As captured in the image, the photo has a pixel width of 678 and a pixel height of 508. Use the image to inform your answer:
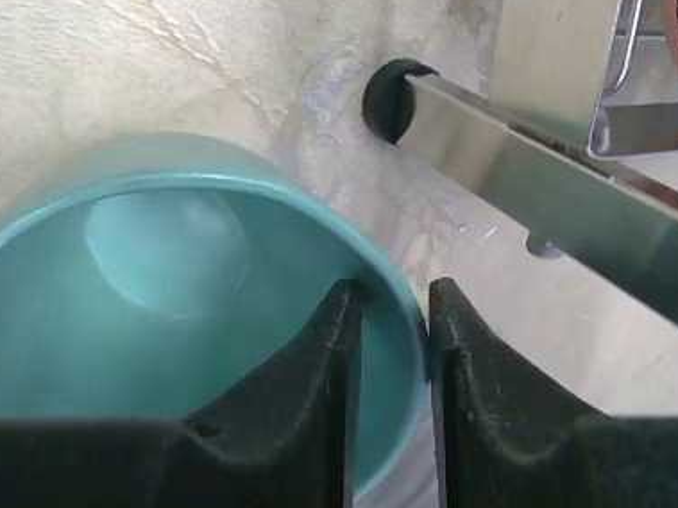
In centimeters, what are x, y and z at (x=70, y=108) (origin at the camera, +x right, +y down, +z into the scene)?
(-5.8, -3.2, 15.7)

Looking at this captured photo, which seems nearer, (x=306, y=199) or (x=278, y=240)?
(x=306, y=199)

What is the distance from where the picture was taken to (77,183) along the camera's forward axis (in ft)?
0.366

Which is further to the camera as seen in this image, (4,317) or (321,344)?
(4,317)

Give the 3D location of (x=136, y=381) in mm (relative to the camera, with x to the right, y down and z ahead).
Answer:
(-46, 29, 168)

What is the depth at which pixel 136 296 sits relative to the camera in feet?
0.586

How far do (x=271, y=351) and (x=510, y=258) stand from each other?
105 millimetres

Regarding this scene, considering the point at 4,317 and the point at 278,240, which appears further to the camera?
the point at 278,240

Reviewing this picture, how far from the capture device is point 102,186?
0.349ft

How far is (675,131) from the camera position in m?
0.148

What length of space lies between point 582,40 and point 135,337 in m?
0.121

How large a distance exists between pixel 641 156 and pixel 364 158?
83 mm

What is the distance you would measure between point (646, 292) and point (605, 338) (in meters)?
0.184

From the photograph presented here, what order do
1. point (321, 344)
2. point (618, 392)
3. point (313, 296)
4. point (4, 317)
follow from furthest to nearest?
point (618, 392) > point (313, 296) > point (4, 317) > point (321, 344)

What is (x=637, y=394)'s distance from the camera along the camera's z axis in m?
0.331

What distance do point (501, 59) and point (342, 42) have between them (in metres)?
0.052

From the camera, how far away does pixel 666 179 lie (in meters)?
0.267

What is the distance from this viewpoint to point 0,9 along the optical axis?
0.465ft

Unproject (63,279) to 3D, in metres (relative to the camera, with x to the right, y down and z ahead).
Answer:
(-0.061, 0.006, 0.161)

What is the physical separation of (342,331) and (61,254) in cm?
7.9

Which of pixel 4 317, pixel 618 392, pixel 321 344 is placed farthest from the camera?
pixel 618 392

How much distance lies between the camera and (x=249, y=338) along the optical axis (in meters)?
0.180

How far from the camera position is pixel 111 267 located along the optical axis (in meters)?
0.174
